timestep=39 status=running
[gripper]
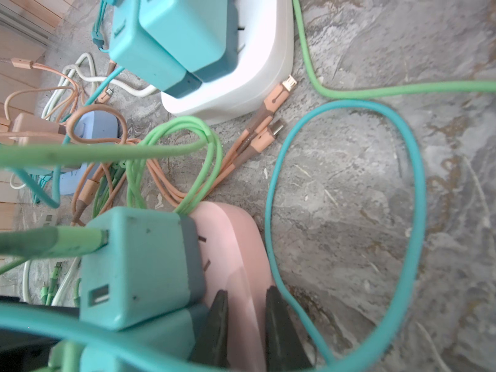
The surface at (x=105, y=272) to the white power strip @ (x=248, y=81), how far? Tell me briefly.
106mm
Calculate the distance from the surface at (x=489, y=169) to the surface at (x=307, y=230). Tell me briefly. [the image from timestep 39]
Around 74mm.
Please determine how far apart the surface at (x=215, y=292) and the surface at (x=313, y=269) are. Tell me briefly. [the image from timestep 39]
About 51mm.
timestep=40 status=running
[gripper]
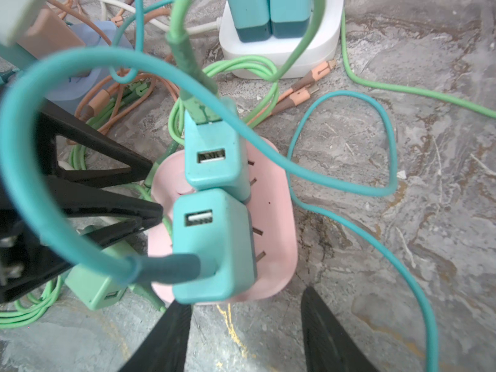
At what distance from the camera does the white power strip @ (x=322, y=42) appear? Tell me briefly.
Roughly 150mm.
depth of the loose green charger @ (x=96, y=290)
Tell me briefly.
Looks like 138mm.
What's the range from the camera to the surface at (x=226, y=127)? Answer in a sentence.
I'd estimate 91mm.
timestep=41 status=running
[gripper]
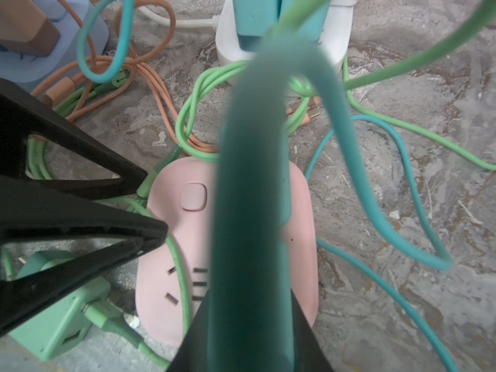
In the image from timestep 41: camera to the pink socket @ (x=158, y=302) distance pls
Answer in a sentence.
The pink socket @ (x=158, y=302) sits about 108mm away.
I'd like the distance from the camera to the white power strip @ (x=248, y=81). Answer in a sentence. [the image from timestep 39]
It's 114mm away.
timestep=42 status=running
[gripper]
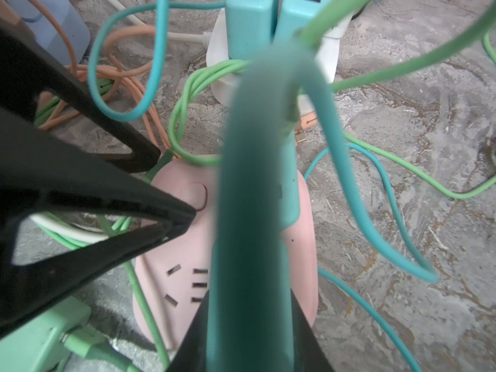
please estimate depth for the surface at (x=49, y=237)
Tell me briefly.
143mm.
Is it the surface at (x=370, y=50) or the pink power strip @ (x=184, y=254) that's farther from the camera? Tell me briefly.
the surface at (x=370, y=50)
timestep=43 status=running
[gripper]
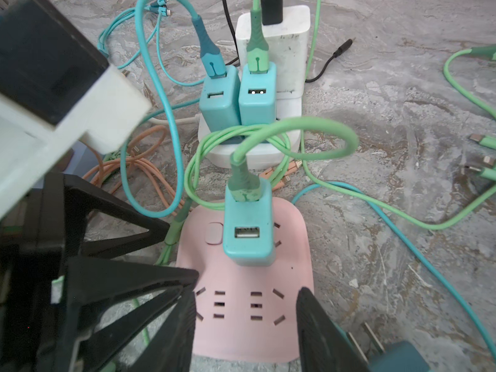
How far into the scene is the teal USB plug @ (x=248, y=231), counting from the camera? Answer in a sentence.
I'd estimate 105mm.
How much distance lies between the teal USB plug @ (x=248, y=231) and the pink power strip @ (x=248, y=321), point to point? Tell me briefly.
About 64mm.
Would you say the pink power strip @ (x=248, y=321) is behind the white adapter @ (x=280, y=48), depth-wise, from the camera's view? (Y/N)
N.
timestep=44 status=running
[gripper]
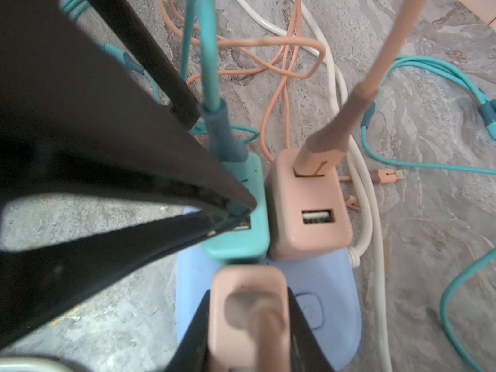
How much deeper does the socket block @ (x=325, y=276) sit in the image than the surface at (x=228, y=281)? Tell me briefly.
Roughly 46mm.
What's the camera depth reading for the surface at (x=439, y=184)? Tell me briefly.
178mm from the camera.
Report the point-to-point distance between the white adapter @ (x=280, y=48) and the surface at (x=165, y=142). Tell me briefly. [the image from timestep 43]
Close to 157mm.
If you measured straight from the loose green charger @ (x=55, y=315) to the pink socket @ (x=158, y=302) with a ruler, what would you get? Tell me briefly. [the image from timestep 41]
About 60mm.
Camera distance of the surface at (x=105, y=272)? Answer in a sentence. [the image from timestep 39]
It's 74mm away.
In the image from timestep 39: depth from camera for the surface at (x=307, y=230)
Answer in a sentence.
It's about 115mm away.
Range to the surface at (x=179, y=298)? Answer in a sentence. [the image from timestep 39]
I'd estimate 88mm.
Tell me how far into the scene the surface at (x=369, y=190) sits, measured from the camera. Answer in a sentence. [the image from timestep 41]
The camera is 144mm from the surface at (x=369, y=190).
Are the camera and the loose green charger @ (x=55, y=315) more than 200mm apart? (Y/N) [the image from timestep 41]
N.
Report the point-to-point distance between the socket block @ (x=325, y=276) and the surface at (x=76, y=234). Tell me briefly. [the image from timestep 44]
Around 167mm, point to point.
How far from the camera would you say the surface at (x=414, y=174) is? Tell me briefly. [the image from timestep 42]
164mm, roughly.
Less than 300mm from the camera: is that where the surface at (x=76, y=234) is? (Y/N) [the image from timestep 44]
Y.
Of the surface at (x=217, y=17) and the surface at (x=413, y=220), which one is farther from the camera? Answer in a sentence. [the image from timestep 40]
The surface at (x=217, y=17) is further.
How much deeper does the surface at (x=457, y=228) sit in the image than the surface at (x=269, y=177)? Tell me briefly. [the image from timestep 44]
Looks like 75mm.
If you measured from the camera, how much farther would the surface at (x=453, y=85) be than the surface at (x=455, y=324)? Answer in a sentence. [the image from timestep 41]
The surface at (x=453, y=85) sits 40mm further back.
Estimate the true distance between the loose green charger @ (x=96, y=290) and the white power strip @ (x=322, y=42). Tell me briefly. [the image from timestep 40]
About 226mm.
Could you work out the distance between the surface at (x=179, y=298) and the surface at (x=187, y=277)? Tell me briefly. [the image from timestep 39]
Looks like 9mm.
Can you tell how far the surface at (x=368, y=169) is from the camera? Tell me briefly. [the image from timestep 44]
Roughly 177mm from the viewpoint.
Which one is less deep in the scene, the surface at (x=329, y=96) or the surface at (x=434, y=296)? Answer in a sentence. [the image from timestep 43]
It looks like the surface at (x=434, y=296) is nearer.
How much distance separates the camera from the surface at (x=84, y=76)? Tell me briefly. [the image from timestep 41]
158mm or so.
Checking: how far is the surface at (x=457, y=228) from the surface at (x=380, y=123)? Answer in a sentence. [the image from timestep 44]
It's about 98mm.
